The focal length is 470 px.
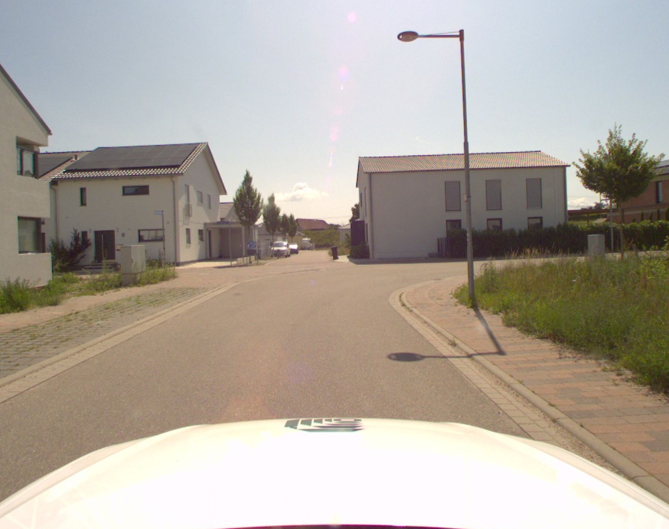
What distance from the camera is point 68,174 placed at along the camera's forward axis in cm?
3062

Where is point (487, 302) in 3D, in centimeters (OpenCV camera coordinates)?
(336, 81, 1055)

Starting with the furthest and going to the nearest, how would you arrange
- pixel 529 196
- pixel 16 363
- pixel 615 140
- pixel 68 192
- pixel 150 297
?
pixel 529 196 → pixel 68 192 → pixel 615 140 → pixel 150 297 → pixel 16 363

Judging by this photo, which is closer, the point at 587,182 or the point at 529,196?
the point at 587,182

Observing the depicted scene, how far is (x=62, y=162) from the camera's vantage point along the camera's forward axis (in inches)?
1318

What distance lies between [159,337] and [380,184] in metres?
26.8

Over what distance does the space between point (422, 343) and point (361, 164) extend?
104 feet

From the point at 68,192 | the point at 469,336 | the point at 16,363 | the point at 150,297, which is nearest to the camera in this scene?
the point at 16,363

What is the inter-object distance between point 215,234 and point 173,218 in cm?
965

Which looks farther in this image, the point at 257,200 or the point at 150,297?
the point at 257,200

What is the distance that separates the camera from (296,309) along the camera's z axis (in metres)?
10.9

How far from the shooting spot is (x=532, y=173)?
3305cm

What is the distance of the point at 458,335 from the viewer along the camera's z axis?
763 cm

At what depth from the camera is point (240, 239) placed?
41962mm

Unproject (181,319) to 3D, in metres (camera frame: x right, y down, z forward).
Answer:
(-3.12, 1.09, 9.48)

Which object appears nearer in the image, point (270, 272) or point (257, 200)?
point (270, 272)

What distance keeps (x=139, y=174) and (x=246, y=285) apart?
17.6 metres

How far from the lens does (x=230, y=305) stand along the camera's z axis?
37.8 ft

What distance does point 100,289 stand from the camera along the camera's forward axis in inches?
572

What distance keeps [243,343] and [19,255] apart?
1347 cm

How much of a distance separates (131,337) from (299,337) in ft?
9.15

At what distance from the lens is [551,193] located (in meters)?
33.1

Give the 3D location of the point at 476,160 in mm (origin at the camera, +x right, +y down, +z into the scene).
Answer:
(10383, -7551, 34628)
